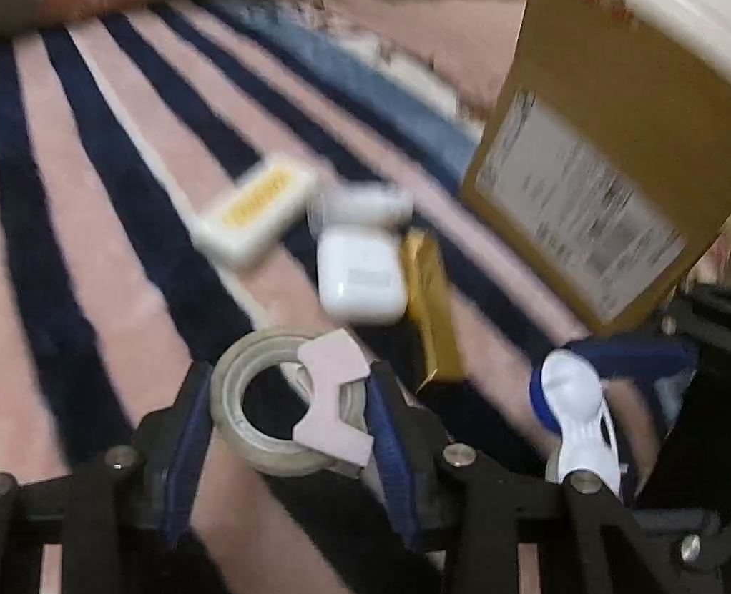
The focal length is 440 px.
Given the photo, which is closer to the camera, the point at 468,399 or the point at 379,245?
the point at 468,399

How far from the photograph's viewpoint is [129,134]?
0.818 feet

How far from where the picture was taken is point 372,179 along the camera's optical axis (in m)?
0.284

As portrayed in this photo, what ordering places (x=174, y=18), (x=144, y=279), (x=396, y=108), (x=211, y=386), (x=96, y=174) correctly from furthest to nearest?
(x=174, y=18), (x=396, y=108), (x=96, y=174), (x=144, y=279), (x=211, y=386)

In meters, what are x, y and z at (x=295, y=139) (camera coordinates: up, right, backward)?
(0.111, -0.048, -0.292)

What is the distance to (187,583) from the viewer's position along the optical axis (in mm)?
118

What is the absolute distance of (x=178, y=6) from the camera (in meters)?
0.429

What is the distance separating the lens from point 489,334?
0.228m

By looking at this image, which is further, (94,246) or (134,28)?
(134,28)

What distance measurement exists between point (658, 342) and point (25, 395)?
24.8cm

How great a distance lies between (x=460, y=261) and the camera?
259 mm

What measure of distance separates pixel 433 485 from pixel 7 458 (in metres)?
0.152

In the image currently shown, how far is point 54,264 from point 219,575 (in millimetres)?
160

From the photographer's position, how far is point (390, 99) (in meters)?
0.368

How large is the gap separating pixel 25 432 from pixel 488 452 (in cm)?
19.4

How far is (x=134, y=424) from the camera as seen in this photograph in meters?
0.146

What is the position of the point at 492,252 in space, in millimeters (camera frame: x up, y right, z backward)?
(27, 82, -273)

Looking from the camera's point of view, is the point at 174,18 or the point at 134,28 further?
the point at 174,18

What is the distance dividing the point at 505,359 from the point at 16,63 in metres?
0.485

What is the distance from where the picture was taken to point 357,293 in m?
0.203

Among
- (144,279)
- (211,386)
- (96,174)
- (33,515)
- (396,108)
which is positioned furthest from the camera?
(396,108)

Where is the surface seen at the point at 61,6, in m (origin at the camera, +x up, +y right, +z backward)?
(0.321, -0.324, -0.316)

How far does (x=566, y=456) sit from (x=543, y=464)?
7.4 centimetres
